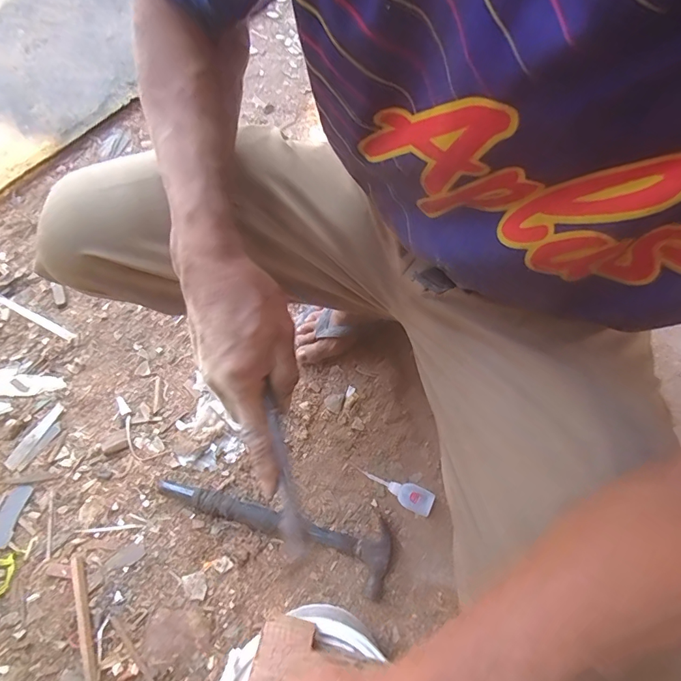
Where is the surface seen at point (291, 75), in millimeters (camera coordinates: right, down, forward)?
(-114, -616, 1039)

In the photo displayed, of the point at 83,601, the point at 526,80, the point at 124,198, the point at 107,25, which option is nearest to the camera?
the point at 526,80

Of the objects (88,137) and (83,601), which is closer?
(83,601)

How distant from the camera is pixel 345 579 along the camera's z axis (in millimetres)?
585

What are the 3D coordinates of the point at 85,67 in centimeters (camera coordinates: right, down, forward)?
(-58.9, -63.0, 102.8)

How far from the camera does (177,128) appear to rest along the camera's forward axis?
0.312m

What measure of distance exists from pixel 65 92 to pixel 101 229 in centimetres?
83.7

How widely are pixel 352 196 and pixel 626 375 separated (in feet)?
0.975

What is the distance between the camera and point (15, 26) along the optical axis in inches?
42.69

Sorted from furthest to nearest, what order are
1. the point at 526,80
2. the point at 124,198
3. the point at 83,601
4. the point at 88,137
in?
the point at 88,137
the point at 83,601
the point at 124,198
the point at 526,80

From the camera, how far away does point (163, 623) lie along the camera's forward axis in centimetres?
56.4

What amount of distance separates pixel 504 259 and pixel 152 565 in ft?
1.982

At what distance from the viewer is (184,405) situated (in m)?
0.694

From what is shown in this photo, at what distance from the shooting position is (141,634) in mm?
561

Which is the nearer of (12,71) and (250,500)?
(250,500)

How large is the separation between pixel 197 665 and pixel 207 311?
503 millimetres

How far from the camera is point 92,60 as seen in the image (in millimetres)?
1050

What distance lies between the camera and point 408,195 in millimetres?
299

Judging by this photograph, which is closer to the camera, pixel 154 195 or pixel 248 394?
pixel 248 394

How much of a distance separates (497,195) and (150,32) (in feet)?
0.878

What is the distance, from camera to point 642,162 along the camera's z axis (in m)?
0.185

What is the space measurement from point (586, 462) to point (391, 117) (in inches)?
10.33

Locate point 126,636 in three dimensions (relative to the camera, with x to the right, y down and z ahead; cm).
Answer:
(-27.9, 38.5, 55.8)
